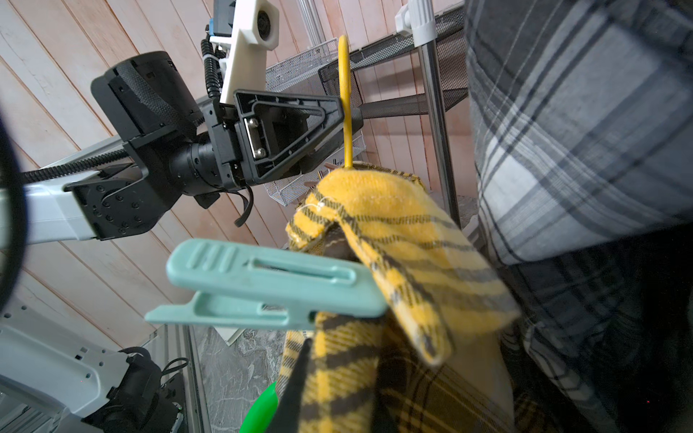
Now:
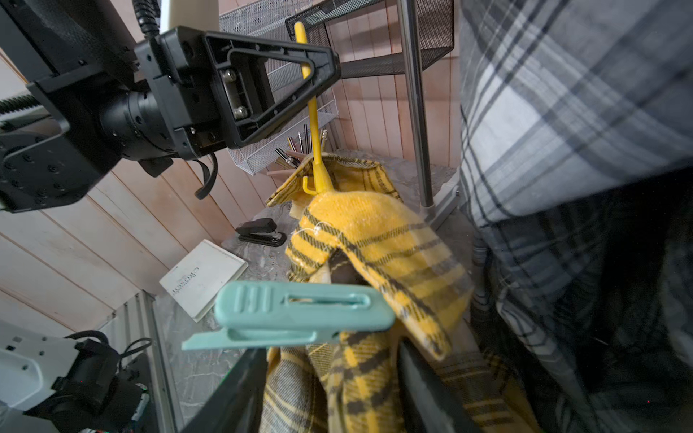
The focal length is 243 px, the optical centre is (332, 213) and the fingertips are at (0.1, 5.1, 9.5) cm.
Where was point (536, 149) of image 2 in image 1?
[537, 206]
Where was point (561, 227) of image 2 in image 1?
[578, 271]
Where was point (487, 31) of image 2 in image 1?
[490, 112]
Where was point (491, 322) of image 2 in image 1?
[523, 362]
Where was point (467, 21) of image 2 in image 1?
[474, 101]
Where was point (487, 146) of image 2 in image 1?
[498, 200]
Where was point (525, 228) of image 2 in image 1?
[542, 270]
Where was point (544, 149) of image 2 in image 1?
[543, 207]
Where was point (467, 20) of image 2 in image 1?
[474, 100]
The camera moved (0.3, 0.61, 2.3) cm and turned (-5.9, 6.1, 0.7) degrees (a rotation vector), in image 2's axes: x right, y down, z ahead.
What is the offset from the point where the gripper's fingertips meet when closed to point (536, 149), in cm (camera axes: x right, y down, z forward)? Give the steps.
In image 1: (537, 206)
Lens distortion: small
With the camera's turn undone = (537, 206) rotated by (5.9, -6.1, -0.7) degrees = (497, 180)
Disparity in x = 497 - 536 = -39 px
Pixels from centre = 497 - 332 = 165 px
Depth = (focal length · move right - pixels from centre · move ahead) / disparity = (243 · 0.3 - 165 · 2.3) / (-39) = (72.9 - 379.5) / (-39) = -306.6 / (-39) = 7.9 cm
Right of the camera = (x - centre x) · depth / focal length = (536 - 332) · 7.9 / 243 = 6.6 cm
Down from the camera = (y - centre y) · depth / focal length = (149 - 213) · 7.9 / 243 = -2.1 cm
Offset = (right, down, depth) - fingertips = (6.6, -2.1, 7.9) - (0.1, 5.1, 9.5) = (6.5, -7.2, -1.6) cm
Would the fingertips close on that exact spot? no
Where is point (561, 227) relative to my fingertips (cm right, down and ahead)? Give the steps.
In image 1: (578, 271)
Lens distortion: small
With the camera's turn undone = (578, 271) rotated by (5.9, -6.1, -0.7) degrees = (528, 239)
Disparity in x = 528 - 561 = -33 px
Pixels from centre = 528 - 332 = 196 px
Depth = (focal length · move right - pixels from centre · move ahead) / disparity = (243 · 0.3 - 196 · 2.3) / (-33) = (72.9 - 450.8) / (-33) = -377.9 / (-33) = 11.5 cm
Right of the camera = (x - centre x) · depth / focal length = (561 - 332) · 11.5 / 243 = 10.8 cm
Down from the camera = (y - centre y) · depth / focal length = (227 - 213) · 11.5 / 243 = 0.7 cm
Offset = (right, down, depth) - fingertips = (10.8, 0.7, 11.5) - (0.1, 5.1, 9.5) = (10.7, -4.4, 2.0) cm
Would the fingertips close on that exact spot? no
